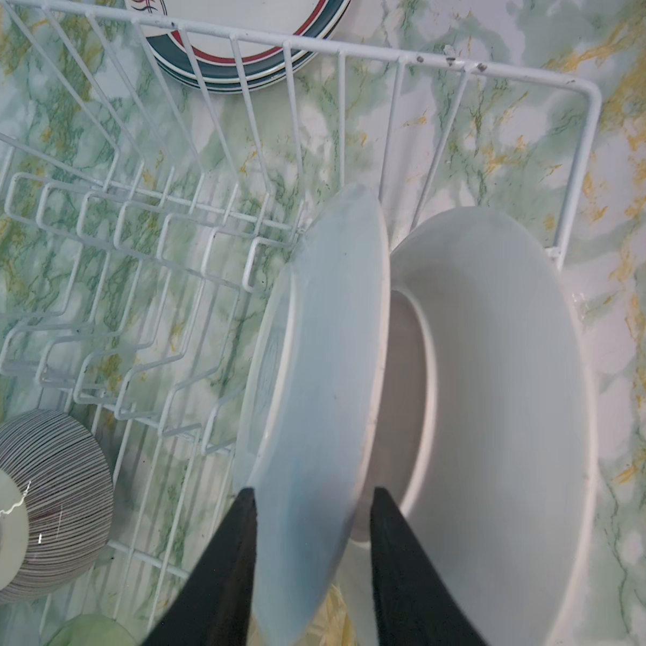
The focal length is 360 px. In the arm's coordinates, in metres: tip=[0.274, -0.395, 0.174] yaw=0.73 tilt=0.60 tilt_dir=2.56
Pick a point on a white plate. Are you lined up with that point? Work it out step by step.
White plate: at (494, 490)
Going straight down, the gripper lands at: (307, 508)
Offset right in the picture ≈ 0.049 m
Offset up in the picture ≈ 0.003 m
Picture right, in the arm's axes = (cos(yaw), sin(yaw)) = (cos(0.73), sin(0.73)) = (0.745, 0.667)
Picture up, in the arm's axes = (-sin(yaw), cos(yaw)) = (-0.667, 0.745)
Move = offset right * picture right + offset up * picture up = 0.049 * (0.745, 0.667) + 0.003 * (-0.667, 0.745) = (0.035, 0.035) m
New position = tip + move = (0.274, -0.395) + (0.035, 0.035) = (0.309, -0.360) m
Length of the move = sqrt(0.035^2 + 0.035^2) = 0.049 m
Lined up (within 0.02 m)? 0.049 >= 0.02, so no
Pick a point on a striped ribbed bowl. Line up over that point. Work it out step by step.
Striped ribbed bowl: at (13, 528)
Going straight down, the gripper lands at: (307, 508)
Offset right in the picture ≈ -0.185 m
Offset up in the picture ≈ -0.056 m
Picture right, in the arm's axes = (cos(yaw), sin(yaw)) = (cos(0.73), sin(0.73)) = (0.745, 0.667)
Picture up, in the arm's axes = (-sin(yaw), cos(yaw)) = (-0.667, 0.745)
Move = offset right * picture right + offset up * picture up = -0.185 * (0.745, 0.667) + (-0.056) * (-0.667, 0.745) = (-0.100, -0.165) m
New position = tip + move = (0.274, -0.395) + (-0.100, -0.165) = (0.174, -0.560) m
Length of the move = sqrt((-0.100)^2 + (-0.165)^2) = 0.193 m
Already lined up (within 0.02 m)? 0.193 >= 0.02, so no
